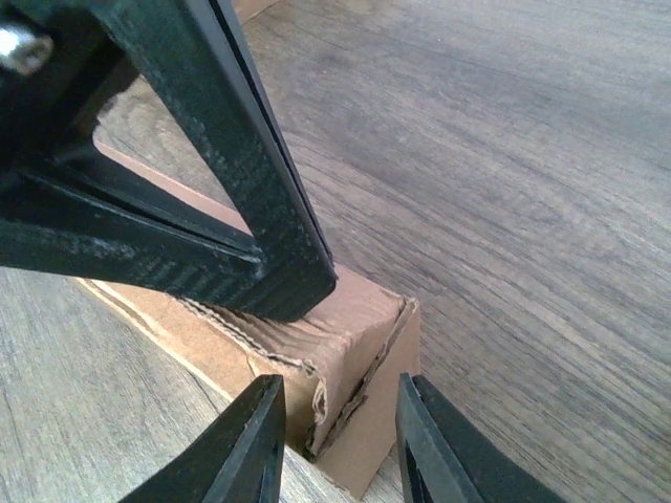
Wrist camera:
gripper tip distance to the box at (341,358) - 0.9 cm.
